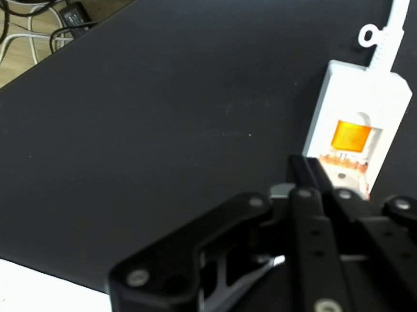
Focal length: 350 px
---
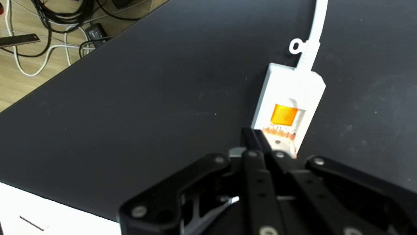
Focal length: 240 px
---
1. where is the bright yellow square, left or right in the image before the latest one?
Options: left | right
right
